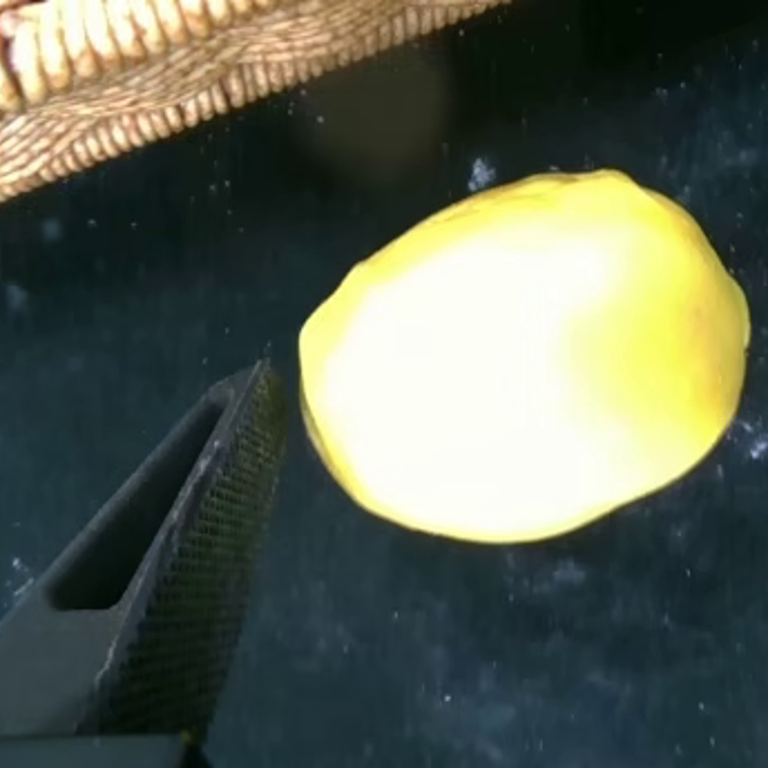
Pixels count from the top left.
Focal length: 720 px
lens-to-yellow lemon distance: 106 millimeters
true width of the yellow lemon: 70 millimeters
